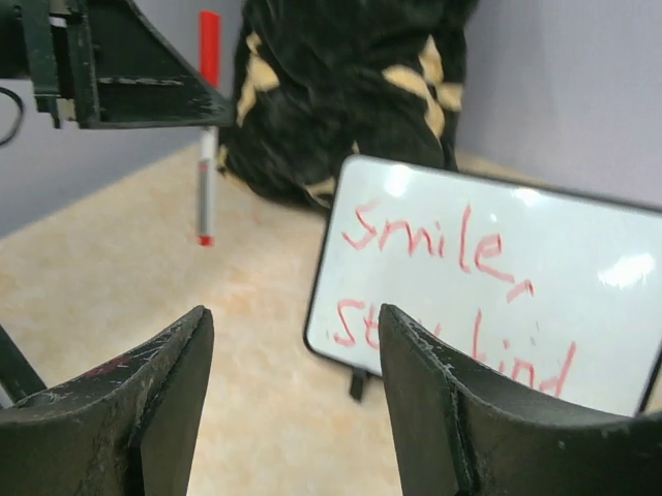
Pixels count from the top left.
> What depth does the camera see point [533, 456] at? I need it in centimeters.
5.2
> Estimate the distance that separates point [257, 28] and point [533, 456]. I need it in centimeters.
67.1
> Depth of point [524, 265] minus depth of point [116, 80]? I need it in centimeters.
16.2
> Estimate the camera's range to point [256, 105]. I need it in centimeters.
62.1
> What's the z-distance of point [658, 296] from the camera? I need it in centimeters.
35.5
> Along the viewing direction, how far away is point [437, 39]? I need it in centimeters.
57.7
